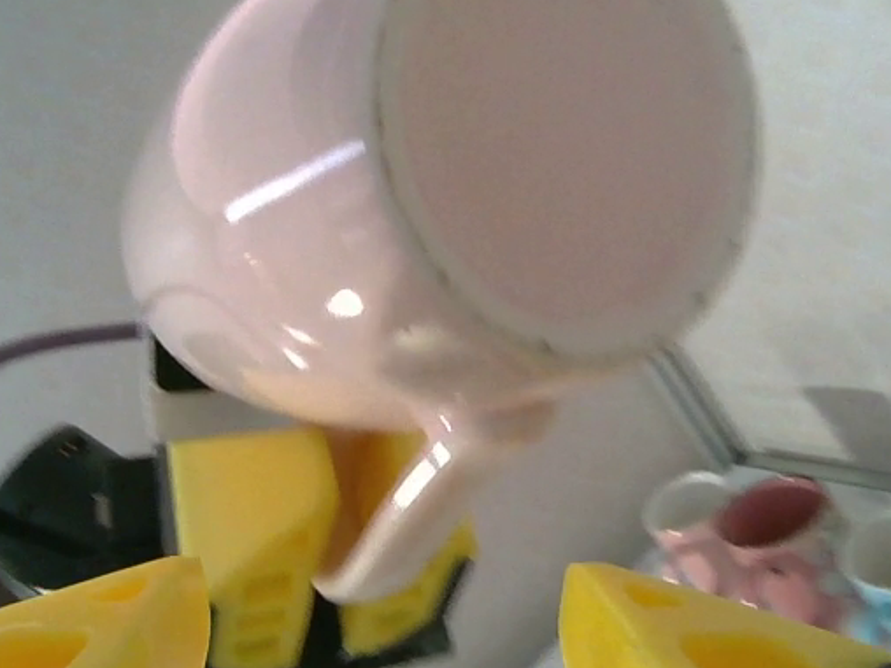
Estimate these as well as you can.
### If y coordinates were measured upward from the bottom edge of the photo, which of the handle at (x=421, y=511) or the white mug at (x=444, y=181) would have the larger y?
The white mug.

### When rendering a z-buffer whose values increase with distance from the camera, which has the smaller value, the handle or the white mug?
The white mug.

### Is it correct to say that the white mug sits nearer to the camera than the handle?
Yes.

